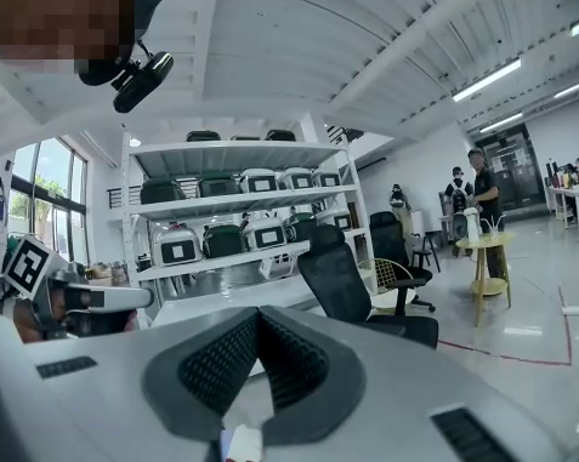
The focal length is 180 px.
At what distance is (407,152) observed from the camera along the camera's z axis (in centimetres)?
416.3

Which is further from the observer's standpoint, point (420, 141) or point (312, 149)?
point (420, 141)

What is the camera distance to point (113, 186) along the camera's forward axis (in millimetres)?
5017

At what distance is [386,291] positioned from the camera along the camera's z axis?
1.562m

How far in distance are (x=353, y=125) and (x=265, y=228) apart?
8.476 feet

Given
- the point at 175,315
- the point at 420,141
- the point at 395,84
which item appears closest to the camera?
the point at 175,315

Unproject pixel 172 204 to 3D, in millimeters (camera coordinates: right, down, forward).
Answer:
(-738, -164, 1006)

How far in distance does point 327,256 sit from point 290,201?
0.814 meters

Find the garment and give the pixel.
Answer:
(239, 461)

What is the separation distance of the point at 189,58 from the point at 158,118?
0.760 m

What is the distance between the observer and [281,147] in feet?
4.660

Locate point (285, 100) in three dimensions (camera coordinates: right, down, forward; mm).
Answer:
(-2, -1723, 2074)

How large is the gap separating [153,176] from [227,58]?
4.574ft

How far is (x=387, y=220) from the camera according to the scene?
6.888 feet

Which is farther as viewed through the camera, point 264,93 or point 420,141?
point 420,141

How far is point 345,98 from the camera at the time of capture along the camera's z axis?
7.039 feet

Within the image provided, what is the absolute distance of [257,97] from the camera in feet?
6.250

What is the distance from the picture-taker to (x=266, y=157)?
1.572 meters
